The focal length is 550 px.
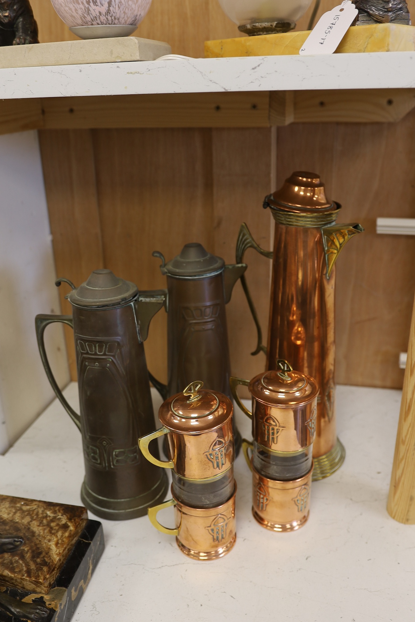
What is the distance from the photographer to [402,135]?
902mm

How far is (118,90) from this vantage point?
0.55 meters

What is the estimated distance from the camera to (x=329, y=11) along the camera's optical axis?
0.52 m

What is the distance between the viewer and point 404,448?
71 centimetres

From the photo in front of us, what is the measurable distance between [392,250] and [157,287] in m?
0.43

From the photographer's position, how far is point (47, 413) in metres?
1.03

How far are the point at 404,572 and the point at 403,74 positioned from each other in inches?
22.0

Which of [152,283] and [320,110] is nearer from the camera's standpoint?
[320,110]

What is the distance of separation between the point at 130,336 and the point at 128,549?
0.91ft

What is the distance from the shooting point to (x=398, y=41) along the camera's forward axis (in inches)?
20.2

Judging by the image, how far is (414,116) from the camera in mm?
888

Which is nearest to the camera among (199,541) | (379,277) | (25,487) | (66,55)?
(66,55)

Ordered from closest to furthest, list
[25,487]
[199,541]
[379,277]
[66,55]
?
1. [66,55]
2. [199,541]
3. [25,487]
4. [379,277]

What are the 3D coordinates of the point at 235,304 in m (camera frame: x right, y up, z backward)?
(0.05, 0.01, -1.01)

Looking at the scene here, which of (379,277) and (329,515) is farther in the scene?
(379,277)

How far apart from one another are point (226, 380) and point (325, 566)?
11.0 inches

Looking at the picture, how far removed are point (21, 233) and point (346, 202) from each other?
0.56 metres

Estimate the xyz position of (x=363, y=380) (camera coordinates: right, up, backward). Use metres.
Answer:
(0.30, -0.14, -1.07)

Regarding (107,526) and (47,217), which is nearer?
(107,526)

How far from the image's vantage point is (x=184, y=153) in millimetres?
948

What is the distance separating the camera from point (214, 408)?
642 millimetres

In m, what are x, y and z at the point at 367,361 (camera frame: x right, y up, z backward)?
(0.31, -0.10, -1.06)

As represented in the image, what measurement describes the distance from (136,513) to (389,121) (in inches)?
28.0
